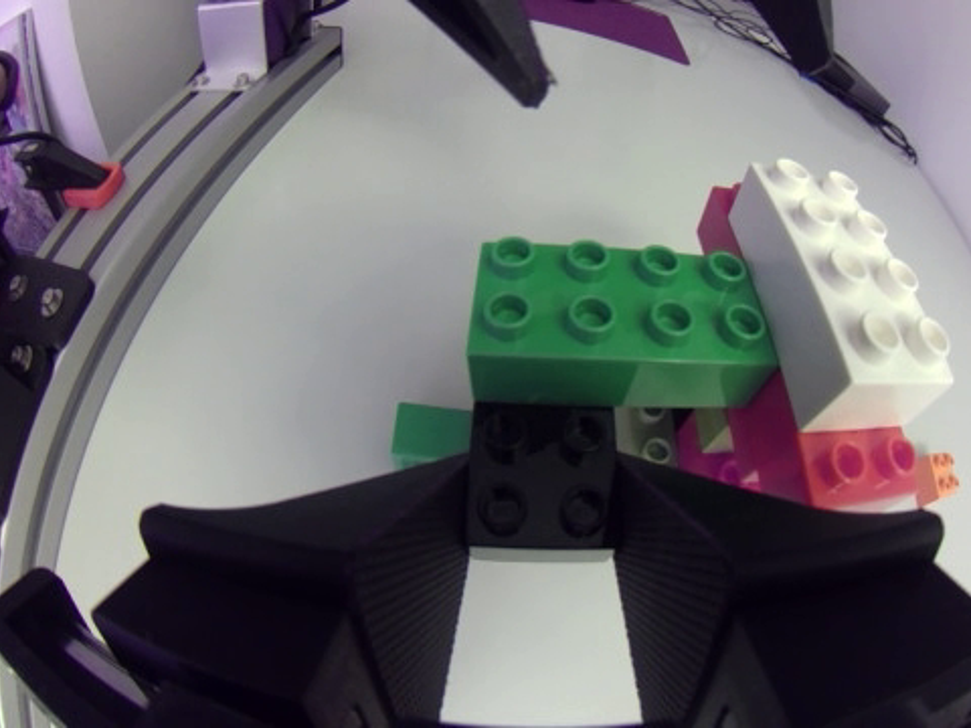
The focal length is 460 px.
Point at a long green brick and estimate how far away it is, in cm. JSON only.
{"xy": [615, 320], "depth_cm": 9.4}
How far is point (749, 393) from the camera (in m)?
0.098
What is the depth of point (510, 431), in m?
0.098
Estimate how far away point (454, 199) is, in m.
0.247
